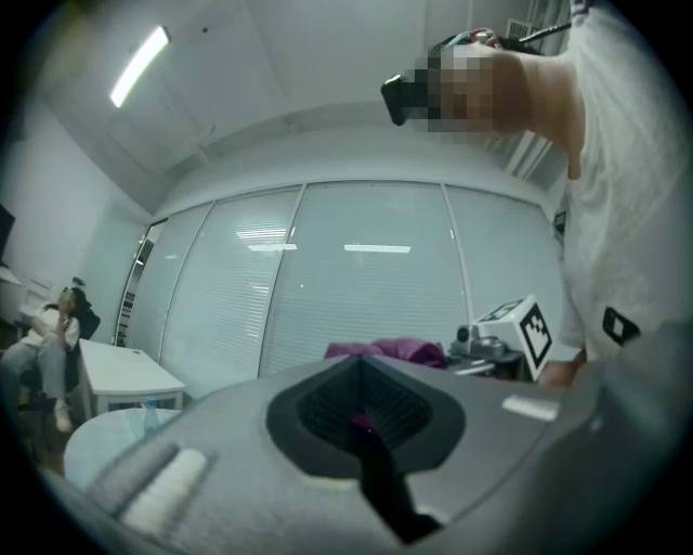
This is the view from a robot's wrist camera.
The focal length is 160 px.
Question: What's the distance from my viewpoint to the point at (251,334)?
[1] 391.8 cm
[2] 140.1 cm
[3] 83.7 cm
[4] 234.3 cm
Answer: 3

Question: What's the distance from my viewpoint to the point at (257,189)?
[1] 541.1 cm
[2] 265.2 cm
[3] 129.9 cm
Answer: 3

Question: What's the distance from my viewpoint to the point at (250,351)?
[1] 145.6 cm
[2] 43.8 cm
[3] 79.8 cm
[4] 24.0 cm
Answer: 3

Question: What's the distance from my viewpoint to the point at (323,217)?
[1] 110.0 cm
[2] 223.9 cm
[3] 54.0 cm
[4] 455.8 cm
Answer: 1

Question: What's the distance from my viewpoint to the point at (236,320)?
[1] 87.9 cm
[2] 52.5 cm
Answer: 1

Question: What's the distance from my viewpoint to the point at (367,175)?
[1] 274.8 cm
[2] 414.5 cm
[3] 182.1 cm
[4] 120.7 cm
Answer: 4

